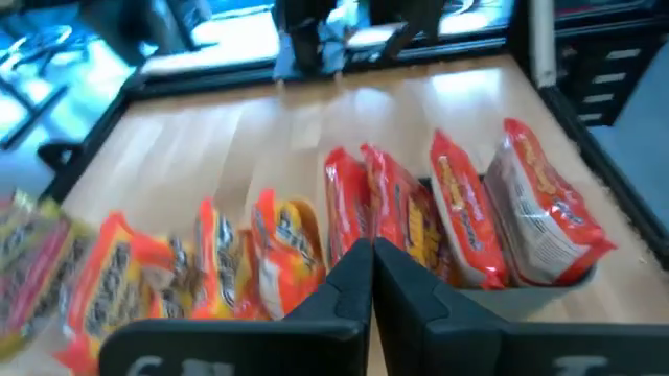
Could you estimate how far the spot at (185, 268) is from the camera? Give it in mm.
About 273 millimetres
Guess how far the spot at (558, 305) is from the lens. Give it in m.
About 0.30 metres
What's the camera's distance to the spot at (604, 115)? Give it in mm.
About 662 millimetres
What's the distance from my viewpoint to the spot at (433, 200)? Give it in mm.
About 303 millimetres
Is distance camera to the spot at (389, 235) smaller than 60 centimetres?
Yes
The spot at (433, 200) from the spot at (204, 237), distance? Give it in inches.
About 8 inches
